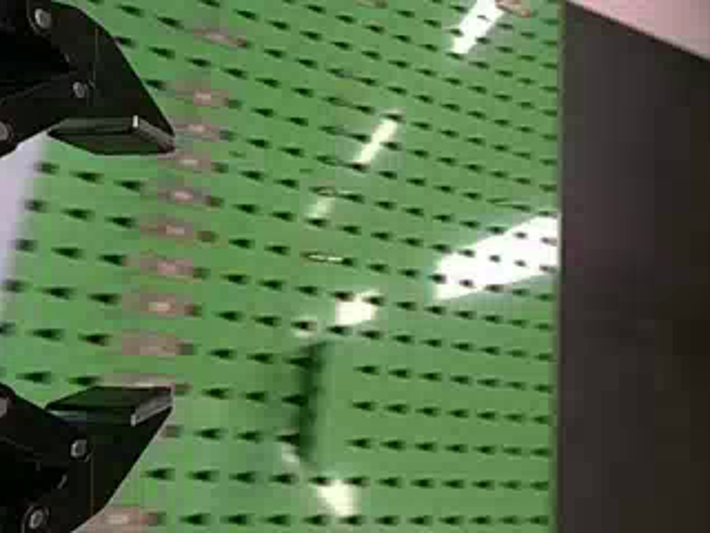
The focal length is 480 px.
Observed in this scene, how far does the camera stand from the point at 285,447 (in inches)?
24.74

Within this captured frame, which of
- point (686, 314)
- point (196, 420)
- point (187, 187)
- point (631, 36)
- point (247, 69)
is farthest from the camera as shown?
point (631, 36)

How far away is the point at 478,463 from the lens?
2.297 ft

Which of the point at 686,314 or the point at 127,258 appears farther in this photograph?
the point at 686,314

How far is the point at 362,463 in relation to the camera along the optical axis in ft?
2.141

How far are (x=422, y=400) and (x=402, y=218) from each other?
275mm

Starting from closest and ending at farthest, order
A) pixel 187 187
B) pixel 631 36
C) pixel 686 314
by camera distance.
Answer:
pixel 187 187 < pixel 686 314 < pixel 631 36

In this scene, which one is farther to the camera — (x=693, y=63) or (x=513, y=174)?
(x=693, y=63)

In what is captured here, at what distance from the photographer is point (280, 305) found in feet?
2.168

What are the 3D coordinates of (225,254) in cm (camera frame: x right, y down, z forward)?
(-17.3, -1.6, 65.3)

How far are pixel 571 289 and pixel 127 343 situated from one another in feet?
2.449

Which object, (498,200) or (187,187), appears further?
(498,200)

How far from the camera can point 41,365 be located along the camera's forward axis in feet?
1.865

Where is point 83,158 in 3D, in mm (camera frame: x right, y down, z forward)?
(-343, -136, 624)

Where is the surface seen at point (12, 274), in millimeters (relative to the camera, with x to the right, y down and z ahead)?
(-400, 9, 578)

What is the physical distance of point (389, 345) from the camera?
695 millimetres

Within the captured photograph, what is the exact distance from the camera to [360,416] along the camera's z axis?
0.664 m

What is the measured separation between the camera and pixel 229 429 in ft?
2.011

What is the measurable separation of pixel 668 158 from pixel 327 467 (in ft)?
3.229

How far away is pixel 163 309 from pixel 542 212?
2.046ft

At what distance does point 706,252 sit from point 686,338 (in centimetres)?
21.1

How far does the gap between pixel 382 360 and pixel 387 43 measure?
516 millimetres

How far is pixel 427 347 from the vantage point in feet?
2.334
